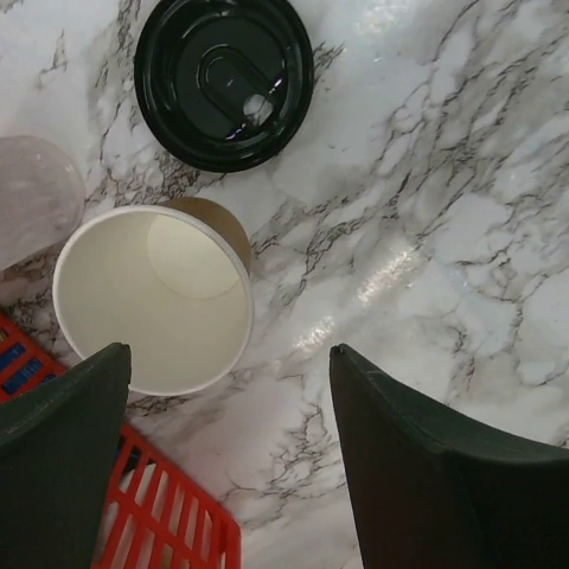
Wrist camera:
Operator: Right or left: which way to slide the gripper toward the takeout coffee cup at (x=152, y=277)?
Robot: left
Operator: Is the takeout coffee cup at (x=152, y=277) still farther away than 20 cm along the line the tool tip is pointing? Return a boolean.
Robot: false
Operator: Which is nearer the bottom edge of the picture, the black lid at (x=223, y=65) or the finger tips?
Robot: the finger tips
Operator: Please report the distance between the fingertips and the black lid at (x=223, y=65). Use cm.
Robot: 16.2 cm
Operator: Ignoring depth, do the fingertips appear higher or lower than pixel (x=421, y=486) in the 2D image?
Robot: higher
